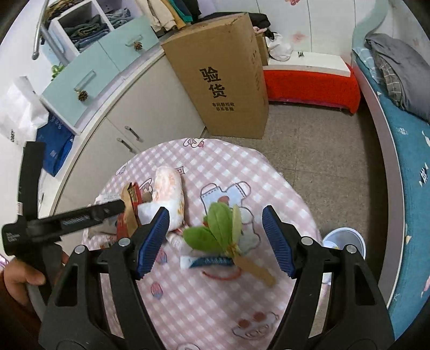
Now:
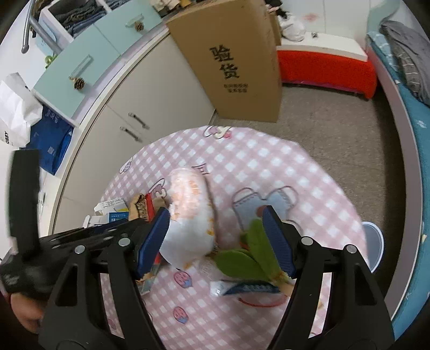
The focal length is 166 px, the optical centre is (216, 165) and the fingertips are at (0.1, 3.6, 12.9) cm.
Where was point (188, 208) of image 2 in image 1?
[166, 193]
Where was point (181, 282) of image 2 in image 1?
[158, 259]
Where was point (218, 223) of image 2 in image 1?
[188, 210]
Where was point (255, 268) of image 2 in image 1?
[214, 242]
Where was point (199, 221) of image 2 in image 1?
[173, 203]
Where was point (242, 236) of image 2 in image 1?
[205, 217]
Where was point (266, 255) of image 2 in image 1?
[221, 230]
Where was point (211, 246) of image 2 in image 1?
[180, 223]
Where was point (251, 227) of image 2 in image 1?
[210, 209]
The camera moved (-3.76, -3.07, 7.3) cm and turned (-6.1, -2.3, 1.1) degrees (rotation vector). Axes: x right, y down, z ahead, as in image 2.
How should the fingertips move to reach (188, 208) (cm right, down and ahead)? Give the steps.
Match in image 1: (166, 193)
Lens distortion: small
Corrected for the turn = (166, 193) rotated by (6.1, 2.3, -1.1) degrees = (174, 176)
Parallax in y = 176 − 208 = -32 px
Pixels from centre = 176 − 165 = 11 px
Depth = (focal length × move down − pixels from centre × move ahead) ÷ parallax = (166 × (-3.07) − 11 × 7.3) ÷ (-32) = (-509.62 − 80.3) ÷ (-32) = -589.92 ÷ (-32) = 18.4 cm
Right of the camera = (x − centre x) × depth ÷ focal length = (188 − 216) × 18.4 ÷ 166 = -3.1 cm
Down from the camera = (y − centre y) × depth ÷ focal length = (208 − 165) × 18.4 ÷ 166 = 4.8 cm
Offset = (right, down, depth) − fingertips = (-3.1, 4.8, 18.4) − (0.1, 3.6, 12.9) = (-3.2, 1.2, 5.5) cm
Between the fingers? no
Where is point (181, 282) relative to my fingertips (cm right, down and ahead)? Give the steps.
Match in image 1: (158, 259)
Lens distortion: too large to triangulate
Depth by eye ≈ 19.7 cm
Right of the camera ≈ -5.2 cm
Down from the camera ≈ 17.2 cm
Offset = (right, down, depth) − fingertips = (-5.2, 17.2, 19.7) − (0.1, 3.6, 12.9) = (-5.3, 13.6, 6.8) cm
Between the fingers? no
